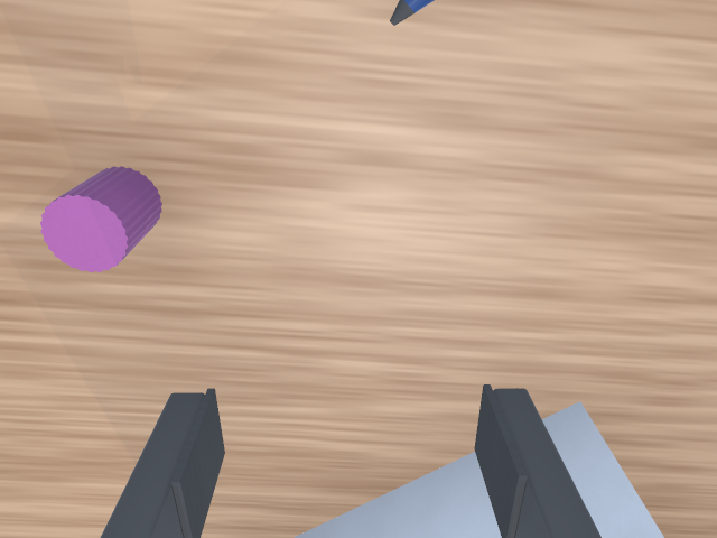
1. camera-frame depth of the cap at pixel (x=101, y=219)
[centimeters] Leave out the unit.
9.9
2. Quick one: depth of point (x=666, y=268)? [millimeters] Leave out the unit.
132
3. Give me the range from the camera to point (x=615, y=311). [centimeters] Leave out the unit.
13.8
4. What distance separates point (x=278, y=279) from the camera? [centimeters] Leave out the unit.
13.1
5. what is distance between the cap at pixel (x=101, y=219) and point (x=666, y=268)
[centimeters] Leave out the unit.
13.9
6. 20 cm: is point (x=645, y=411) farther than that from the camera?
No.
